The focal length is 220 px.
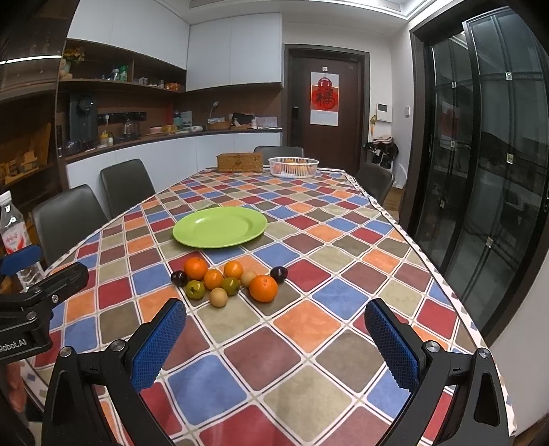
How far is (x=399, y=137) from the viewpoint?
1.908 metres

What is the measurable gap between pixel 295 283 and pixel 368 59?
8.859 ft

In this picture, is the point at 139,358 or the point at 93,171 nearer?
the point at 139,358

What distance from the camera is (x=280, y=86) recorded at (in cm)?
198.4

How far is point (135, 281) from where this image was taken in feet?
1.053

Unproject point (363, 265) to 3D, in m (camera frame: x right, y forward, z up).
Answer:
(0.168, 0.382, -0.079)

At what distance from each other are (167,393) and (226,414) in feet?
0.223

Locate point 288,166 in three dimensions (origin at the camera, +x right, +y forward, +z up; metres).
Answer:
(0.068, 1.027, 0.270)

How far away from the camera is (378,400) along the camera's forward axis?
0.150m

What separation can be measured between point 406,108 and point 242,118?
68.30 inches

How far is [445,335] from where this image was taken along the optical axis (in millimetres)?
209

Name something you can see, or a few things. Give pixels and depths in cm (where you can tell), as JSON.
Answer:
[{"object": "empty green plate", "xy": [220, 227], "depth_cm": 51.6}, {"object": "water bottle", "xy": [14, 234]}]

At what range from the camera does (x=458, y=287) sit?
3.542 ft

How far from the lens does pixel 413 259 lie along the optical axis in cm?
39.3

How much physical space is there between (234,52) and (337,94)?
1271mm

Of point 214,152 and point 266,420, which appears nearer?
point 266,420

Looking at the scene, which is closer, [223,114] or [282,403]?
[282,403]

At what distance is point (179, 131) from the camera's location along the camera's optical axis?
212.3cm
